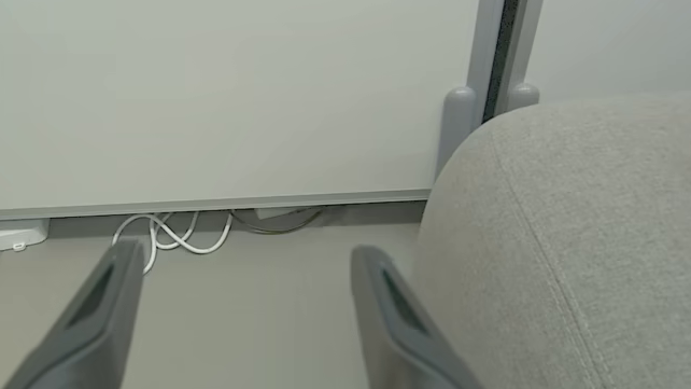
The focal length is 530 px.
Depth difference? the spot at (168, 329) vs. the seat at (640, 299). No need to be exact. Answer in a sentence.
The extra depth of the spot at (168, 329) over the seat at (640, 299) is 41 cm.
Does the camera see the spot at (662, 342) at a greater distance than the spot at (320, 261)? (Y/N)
N.
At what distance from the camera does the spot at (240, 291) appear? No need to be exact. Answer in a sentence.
The spot at (240, 291) has a depth from the camera of 75 cm.
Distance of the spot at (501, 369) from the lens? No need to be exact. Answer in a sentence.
The estimated depth of the spot at (501, 369) from the camera is 31 cm.
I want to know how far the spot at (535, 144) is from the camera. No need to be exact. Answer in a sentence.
From where the picture was taken, the spot at (535, 144) is about 41 cm away.
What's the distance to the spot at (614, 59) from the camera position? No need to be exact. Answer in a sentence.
Seen from the camera, the spot at (614, 59) lies at a depth of 74 cm.
